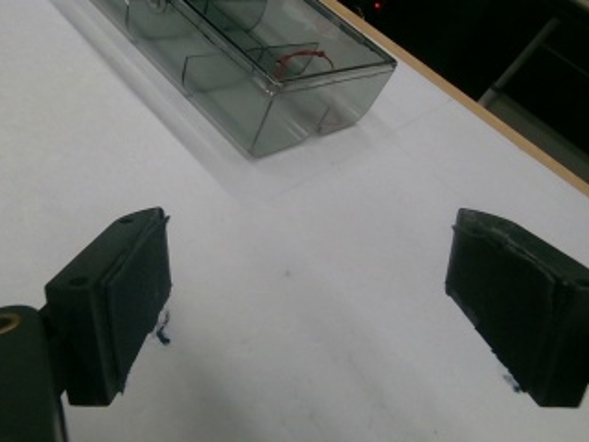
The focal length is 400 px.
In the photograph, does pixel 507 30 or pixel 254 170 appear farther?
pixel 507 30

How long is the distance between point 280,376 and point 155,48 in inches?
7.78

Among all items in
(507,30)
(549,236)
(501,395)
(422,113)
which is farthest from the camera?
(507,30)

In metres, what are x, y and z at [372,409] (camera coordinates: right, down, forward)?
(0.030, 0.072, 0.154)

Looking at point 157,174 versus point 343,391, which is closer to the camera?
point 343,391

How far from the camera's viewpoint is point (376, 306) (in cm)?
18.8

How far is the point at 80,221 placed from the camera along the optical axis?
15.4cm

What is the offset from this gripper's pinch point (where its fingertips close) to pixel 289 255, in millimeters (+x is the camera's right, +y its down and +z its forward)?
(-6, 9, 74)

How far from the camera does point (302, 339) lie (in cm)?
16.1

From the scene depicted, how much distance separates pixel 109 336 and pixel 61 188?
118 millimetres

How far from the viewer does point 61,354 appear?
6.4 centimetres

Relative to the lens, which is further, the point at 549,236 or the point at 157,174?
the point at 549,236

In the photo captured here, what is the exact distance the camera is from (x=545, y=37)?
1.367 m

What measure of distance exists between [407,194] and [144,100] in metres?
0.169

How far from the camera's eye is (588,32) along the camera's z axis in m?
0.896

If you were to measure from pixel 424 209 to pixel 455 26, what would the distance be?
1553 mm

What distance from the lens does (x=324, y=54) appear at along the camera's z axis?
11.57 inches

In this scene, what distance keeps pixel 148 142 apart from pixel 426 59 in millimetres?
1704

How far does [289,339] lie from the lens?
0.520 ft

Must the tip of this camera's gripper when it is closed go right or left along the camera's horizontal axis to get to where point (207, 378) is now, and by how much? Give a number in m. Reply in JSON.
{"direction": "left", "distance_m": 0.034}

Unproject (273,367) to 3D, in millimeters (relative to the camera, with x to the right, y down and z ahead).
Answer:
(-8, 54, 149)

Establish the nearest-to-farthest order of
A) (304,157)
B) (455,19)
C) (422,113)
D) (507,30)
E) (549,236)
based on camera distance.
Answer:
(304,157) < (549,236) < (422,113) < (507,30) < (455,19)

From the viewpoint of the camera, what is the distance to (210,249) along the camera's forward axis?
17.1cm

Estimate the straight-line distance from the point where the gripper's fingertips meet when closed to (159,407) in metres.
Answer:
0.071

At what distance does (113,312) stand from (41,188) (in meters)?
0.118

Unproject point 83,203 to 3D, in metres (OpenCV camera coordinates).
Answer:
(-0.087, -0.007, 0.161)

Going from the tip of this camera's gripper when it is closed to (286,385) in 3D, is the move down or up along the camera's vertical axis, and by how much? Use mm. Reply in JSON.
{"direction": "down", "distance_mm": 54}
